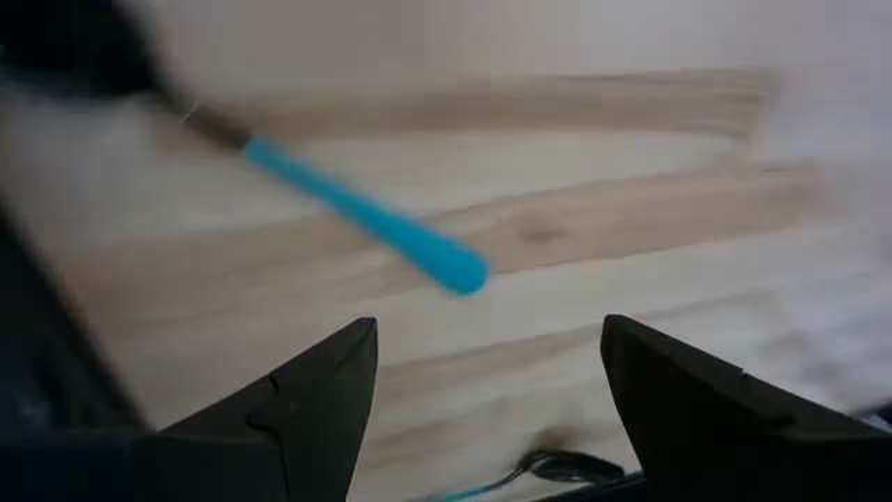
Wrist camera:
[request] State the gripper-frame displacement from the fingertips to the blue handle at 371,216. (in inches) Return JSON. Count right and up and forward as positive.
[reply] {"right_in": -1.6, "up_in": 0.3, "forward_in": 3.0}
